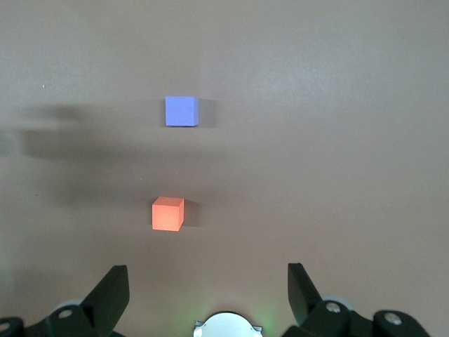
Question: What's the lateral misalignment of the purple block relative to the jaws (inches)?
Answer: left: 3.1 inches

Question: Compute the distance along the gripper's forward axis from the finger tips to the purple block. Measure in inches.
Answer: approx. 16.4 inches

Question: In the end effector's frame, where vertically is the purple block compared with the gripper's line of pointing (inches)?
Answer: up: 5.2 inches

